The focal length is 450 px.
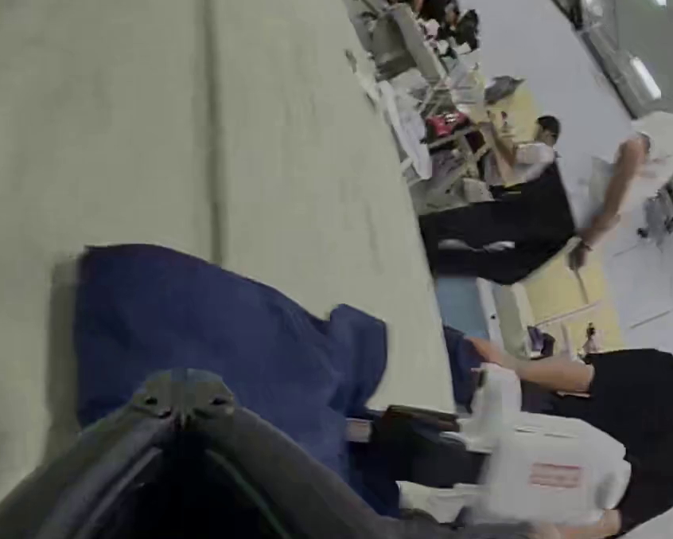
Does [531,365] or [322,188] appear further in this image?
[531,365]

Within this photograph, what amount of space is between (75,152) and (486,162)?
3695 mm

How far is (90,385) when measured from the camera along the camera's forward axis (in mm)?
177

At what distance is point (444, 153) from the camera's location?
368.4 centimetres

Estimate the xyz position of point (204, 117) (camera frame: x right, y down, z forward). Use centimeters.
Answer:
(-9.8, -11.6, 32.2)

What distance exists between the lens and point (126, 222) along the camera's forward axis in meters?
0.23

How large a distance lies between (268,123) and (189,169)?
0.500 feet

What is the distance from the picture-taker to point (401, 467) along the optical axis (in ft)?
1.06

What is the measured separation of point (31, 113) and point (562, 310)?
511.6 centimetres

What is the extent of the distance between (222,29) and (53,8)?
213 millimetres

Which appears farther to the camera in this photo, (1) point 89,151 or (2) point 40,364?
(1) point 89,151

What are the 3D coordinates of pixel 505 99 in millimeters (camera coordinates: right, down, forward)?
(2391, -2102, 5666)

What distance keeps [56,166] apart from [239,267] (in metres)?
0.15

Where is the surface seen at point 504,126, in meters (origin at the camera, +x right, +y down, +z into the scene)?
(1.440, -1.072, 3.527)

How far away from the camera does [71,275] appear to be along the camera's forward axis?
0.609 ft

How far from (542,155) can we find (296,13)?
10.395 ft

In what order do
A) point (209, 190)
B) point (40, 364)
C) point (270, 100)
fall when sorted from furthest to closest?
point (270, 100)
point (209, 190)
point (40, 364)

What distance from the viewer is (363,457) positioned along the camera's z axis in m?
0.34

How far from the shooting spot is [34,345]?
6.34 inches

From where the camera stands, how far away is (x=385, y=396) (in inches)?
19.99

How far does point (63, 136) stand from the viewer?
195 mm

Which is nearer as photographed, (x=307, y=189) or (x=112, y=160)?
(x=112, y=160)

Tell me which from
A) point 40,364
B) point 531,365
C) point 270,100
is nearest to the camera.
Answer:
point 40,364
